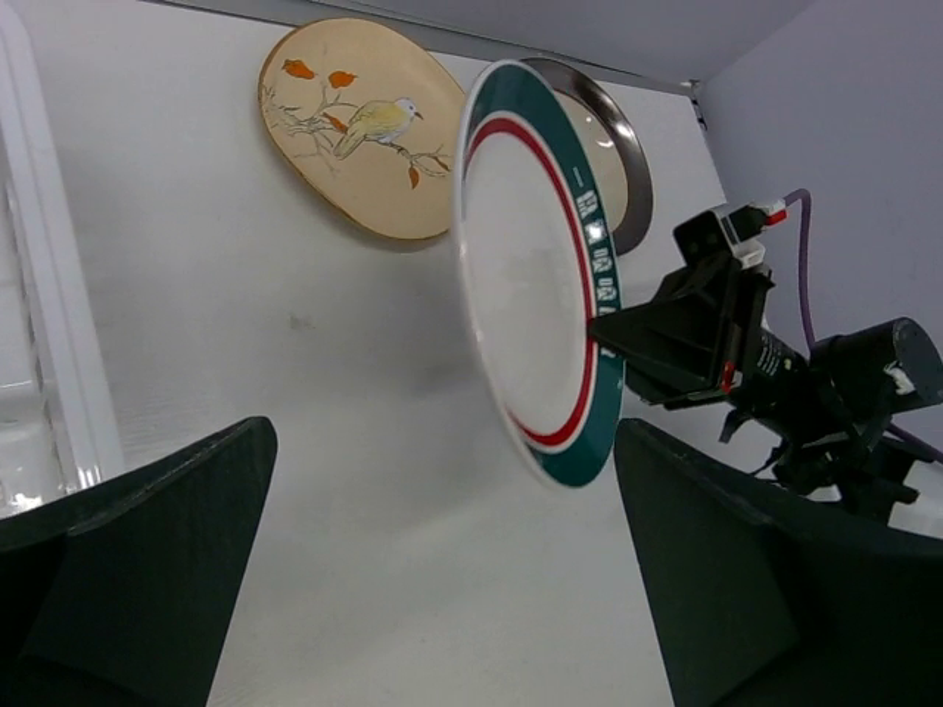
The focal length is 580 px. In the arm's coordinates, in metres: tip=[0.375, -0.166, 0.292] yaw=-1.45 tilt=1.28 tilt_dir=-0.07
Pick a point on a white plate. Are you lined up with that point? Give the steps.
White plate: at (528, 221)
Spot straight below the gripper: (230, 507)
Error right in the image ≈ 0.090 m
Error up in the image ≈ 0.135 m
Image right, in the arm's axes = (cos(yaw), sin(yaw)) = (cos(-1.45), sin(-1.45)) = (0.121, -0.993)
Image up, in the arm's axes = (-sin(yaw), cos(yaw)) = (0.993, 0.121)
Move = error right · image right + error up · image up = 0.090 · (0.121, -0.993) + 0.135 · (0.993, 0.121) = (0.145, -0.073) m
New position = tip + move = (0.375, -0.166) + (0.145, -0.073) = (0.520, -0.239) m
Length of the move = √(0.145² + (-0.073)²) = 0.162 m
Lined up (within 0.02 m)? 0.162 ≥ 0.02, so no
